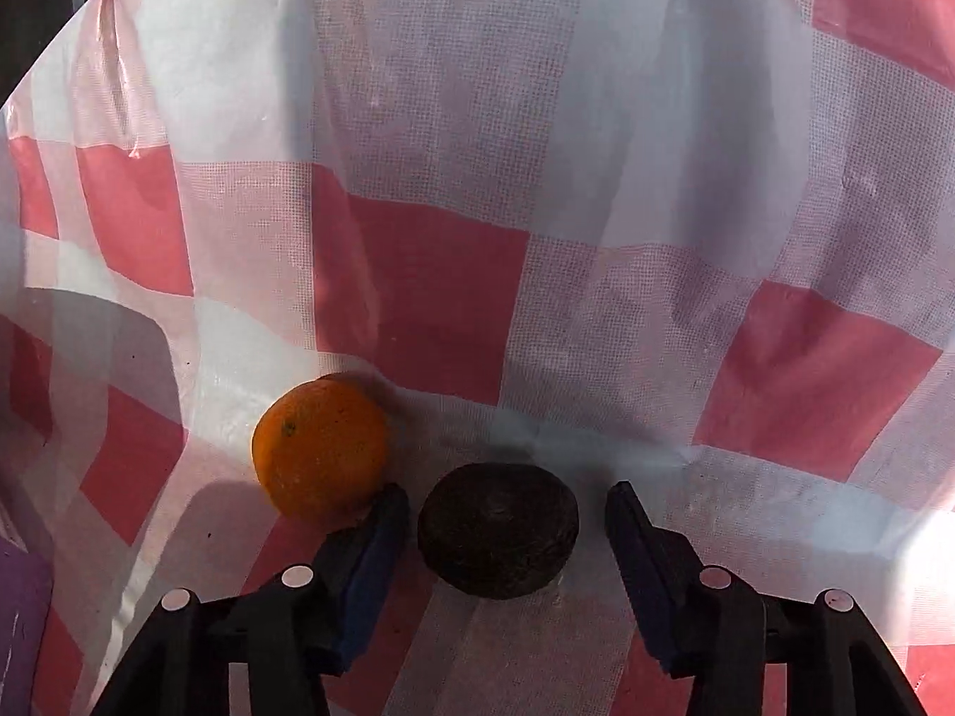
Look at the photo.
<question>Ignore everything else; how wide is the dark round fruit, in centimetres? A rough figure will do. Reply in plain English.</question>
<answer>Just about 4 centimeters.</answer>
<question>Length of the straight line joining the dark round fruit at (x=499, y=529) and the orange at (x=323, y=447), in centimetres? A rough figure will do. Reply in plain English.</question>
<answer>Best guess: 5 centimeters.</answer>
